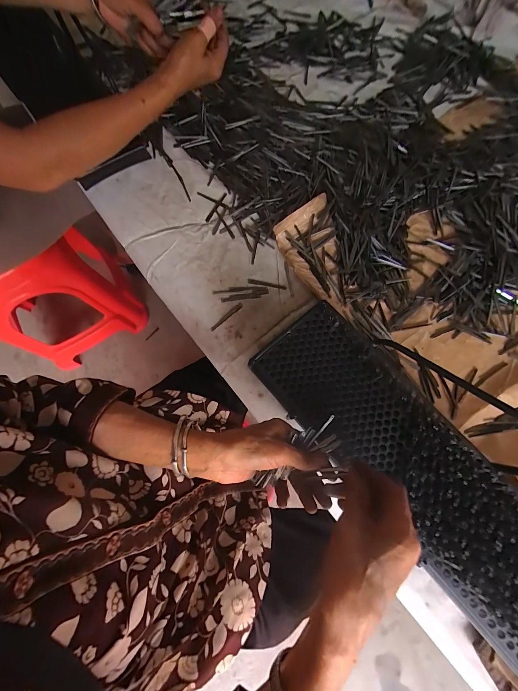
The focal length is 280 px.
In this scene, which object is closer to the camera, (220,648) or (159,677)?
(159,677)

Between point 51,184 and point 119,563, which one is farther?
point 51,184

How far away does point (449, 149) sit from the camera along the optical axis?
20.77 inches

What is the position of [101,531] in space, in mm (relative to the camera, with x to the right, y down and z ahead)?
(-142, 168, 254)

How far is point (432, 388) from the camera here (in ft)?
1.429

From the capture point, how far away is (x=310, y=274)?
1.601ft

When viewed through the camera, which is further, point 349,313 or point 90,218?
point 90,218

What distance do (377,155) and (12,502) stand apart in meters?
0.695

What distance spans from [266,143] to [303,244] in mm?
214

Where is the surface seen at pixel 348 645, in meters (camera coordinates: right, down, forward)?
(0.068, 0.227, 0.213)

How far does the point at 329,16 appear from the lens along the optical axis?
0.630m

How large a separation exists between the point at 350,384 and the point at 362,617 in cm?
22.8

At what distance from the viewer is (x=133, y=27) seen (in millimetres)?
439

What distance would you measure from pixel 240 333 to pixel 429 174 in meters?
0.445

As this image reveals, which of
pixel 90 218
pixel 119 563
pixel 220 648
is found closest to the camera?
pixel 119 563

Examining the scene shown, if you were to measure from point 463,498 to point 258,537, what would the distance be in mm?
291

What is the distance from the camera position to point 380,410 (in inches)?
14.43

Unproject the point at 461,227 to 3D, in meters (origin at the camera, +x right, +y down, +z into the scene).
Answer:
(0.363, -0.212, 0.505)

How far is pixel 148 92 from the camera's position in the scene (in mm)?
426

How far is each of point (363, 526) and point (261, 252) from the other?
428mm

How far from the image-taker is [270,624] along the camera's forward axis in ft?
1.244

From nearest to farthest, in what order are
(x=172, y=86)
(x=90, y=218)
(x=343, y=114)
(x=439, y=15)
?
1. (x=172, y=86)
2. (x=343, y=114)
3. (x=439, y=15)
4. (x=90, y=218)

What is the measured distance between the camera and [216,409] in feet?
1.616
